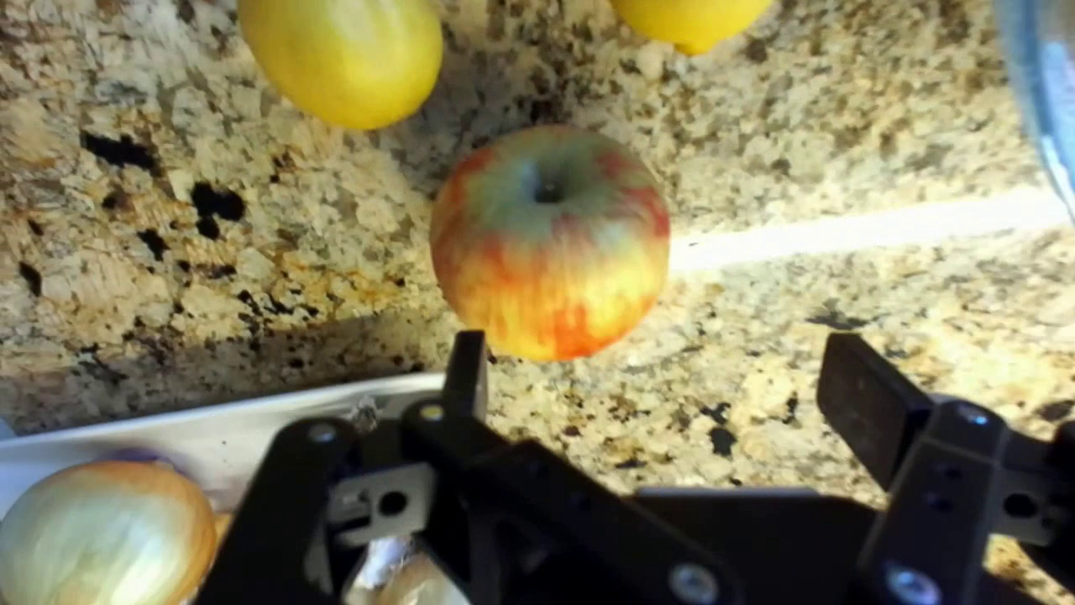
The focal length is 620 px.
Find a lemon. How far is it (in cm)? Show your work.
Pixel: (348, 53)
Edge pixels: (259, 64), (440, 64)
Size in the image = 440 - 259 = 181 px
Physical size ≈ 5.4 cm
Distance = focal length * physical size / size in the image = 620 * 5.4 / 181 = 18.5 cm
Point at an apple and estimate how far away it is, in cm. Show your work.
Pixel: (550, 213)
Edge pixels: (430, 242), (668, 242)
Size in the image = 668 - 430 = 238 px
Physical size ≈ 7.4 cm
Distance = focal length * physical size / size in the image = 620 * 7.4 / 238 = 19.3 cm
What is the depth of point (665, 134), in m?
0.239
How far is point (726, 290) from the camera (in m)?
0.274
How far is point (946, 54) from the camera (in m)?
0.219
